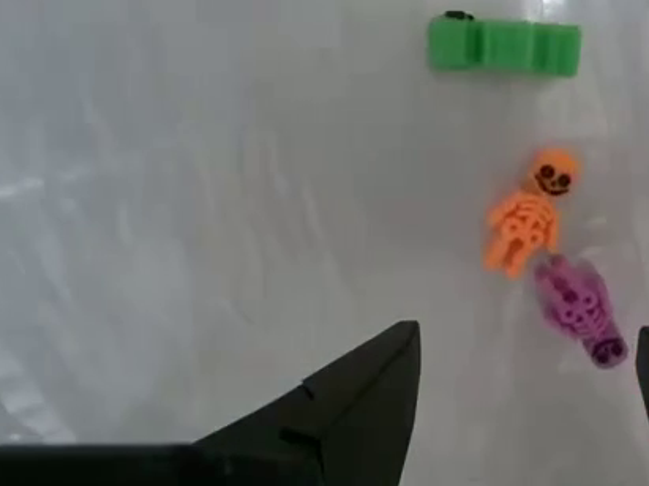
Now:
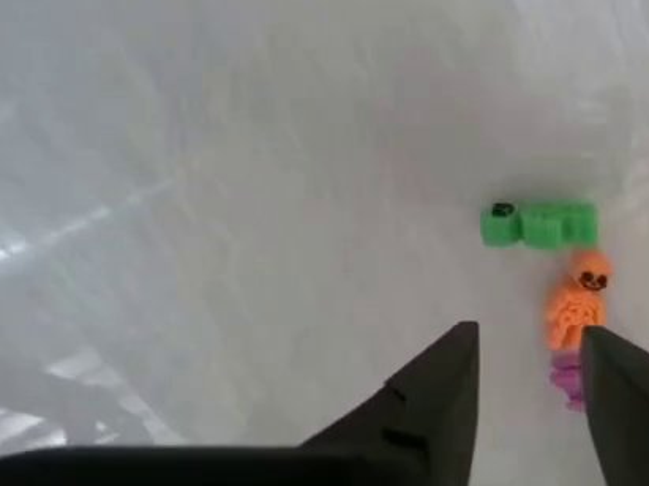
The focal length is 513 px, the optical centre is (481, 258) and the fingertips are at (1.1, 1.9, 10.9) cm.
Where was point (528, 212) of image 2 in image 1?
[492, 21]
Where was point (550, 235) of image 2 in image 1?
[518, 52]
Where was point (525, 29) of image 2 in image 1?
out of view
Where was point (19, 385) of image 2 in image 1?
out of view
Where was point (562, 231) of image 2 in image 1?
[535, 49]
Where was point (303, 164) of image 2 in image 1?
out of view
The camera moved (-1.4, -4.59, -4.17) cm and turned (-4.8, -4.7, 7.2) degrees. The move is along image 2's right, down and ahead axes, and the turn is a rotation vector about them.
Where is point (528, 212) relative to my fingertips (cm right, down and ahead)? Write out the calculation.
Same point in image 1: (492, 21)
Lens distortion: small
Corrected for the turn = (492, 21) rotated by (4.8, 4.7, -7.2) degrees = (502, -36)
Shift in y = -36 - 212 = -248 px
Pixels from centre = -36 - 258 = -294 px
Depth = (focal length * move down - pixels from centre * move ahead) / shift = (513 * (-4.59) - (-294) * (-4.17)) / (-248) = (-2354.67 - 1225.98) / (-248) = -3580.65 / (-248) = 14.4 cm
Right of the camera = (x - centre x) * depth / focal length = (528 - 481) * 14.4 / 513 = 1.3 cm
Down from the camera = (y - centre y) * depth / focal length = (212 - 258) * 14.4 / 513 = -1.3 cm
Offset = (right, down, depth) - fingertips = (1.3, -1.3, 14.4) - (1.1, 1.9, 10.9) = (0.2, -3.2, 3.5) cm
Would closing now pinch that exact spot? no
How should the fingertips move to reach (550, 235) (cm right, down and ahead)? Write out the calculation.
Same point in image 1: (518, 52)
Lens distortion: small
Corrected for the turn = (518, 52) rotated by (4.8, 4.7, -7.2) degrees = (533, -7)
Shift in y = -7 - 235 = -242 px
Pixels from centre = -7 - 258 = -265 px
Depth = (focal length * move down - pixels from centre * move ahead) / shift = (513 * (-4.59) - (-265) * (-4.17)) / (-242) = (-2354.67 - 1105.05) / (-242) = -3459.72 / (-242) = 14.3 cm
Right of the camera = (x - centre x) * depth / focal length = (550 - 481) * 14.3 / 513 = 1.9 cm
Down from the camera = (y - centre y) * depth / focal length = (235 - 258) * 14.3 / 513 = -0.6 cm
Offset = (right, down, depth) - fingertips = (1.9, -0.6, 14.3) - (1.1, 1.9, 10.9) = (0.8, -2.5, 3.4) cm
Would closing now pinch that exact spot? no
